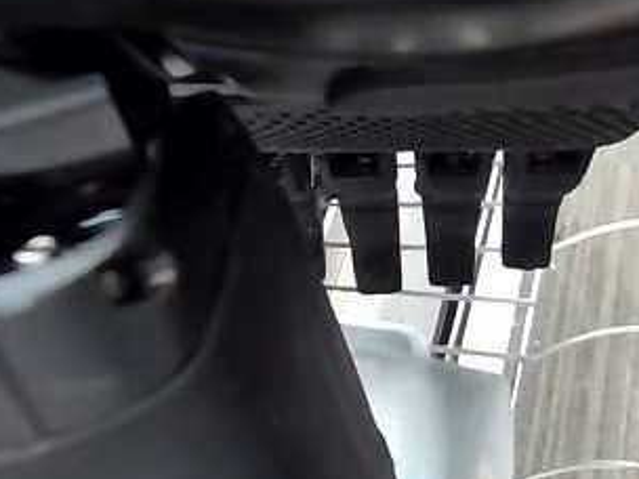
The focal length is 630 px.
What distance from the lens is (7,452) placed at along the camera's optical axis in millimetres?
54

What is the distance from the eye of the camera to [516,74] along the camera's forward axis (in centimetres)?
6.2

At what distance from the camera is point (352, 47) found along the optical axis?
0.057m

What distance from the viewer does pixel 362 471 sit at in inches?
2.95

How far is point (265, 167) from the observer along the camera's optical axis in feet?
0.224

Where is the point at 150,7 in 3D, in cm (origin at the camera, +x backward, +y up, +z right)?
(-5.4, 1.9, -1.4)

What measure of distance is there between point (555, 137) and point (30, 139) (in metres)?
0.068

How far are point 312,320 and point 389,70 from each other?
2.7cm

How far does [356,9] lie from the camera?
52mm

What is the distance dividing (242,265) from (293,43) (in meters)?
0.021

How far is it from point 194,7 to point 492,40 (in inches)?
1.02

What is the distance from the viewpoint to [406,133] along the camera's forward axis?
0.090 metres

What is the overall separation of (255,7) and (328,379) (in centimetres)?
3.9

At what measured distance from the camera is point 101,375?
0.053 m

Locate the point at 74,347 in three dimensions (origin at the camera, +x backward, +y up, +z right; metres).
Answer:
(-0.052, -0.008, -0.018)

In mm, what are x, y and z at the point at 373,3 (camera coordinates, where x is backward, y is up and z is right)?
(-52, 20, 4)

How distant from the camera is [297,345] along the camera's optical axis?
0.065m
